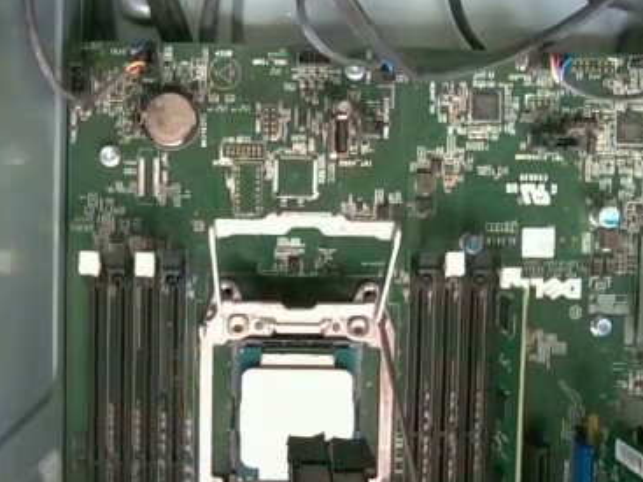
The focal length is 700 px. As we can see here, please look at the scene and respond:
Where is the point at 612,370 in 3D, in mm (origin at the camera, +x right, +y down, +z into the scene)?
(117, 52, 286)

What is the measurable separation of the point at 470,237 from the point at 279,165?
0.08 metres

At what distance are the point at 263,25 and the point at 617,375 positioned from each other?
202 millimetres

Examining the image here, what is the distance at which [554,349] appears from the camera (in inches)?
11.20

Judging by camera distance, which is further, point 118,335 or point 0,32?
point 118,335

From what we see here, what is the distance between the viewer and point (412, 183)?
0.903 feet

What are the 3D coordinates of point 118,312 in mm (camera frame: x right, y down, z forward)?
(-80, 28, 271)

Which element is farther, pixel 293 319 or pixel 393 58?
pixel 293 319

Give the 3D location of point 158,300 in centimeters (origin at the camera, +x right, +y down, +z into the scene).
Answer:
(-6.3, 2.3, 26.9)

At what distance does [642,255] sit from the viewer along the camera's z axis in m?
0.28

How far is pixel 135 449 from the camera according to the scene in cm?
27.7

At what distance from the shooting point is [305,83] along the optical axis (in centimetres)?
26.9

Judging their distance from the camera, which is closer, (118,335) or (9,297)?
(9,297)

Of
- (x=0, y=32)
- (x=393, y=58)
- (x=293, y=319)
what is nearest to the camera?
(x=0, y=32)

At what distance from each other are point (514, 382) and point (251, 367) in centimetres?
9.8

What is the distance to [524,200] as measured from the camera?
27.9 centimetres

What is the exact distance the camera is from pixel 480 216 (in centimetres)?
27.8

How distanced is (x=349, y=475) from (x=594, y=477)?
178 millimetres

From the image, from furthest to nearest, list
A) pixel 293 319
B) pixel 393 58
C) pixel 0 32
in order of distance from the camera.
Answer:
pixel 293 319, pixel 393 58, pixel 0 32

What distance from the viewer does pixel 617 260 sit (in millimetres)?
282

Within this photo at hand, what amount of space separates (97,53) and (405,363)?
0.565 ft

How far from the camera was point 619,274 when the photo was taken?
0.28 m

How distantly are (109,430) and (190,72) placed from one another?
145 mm
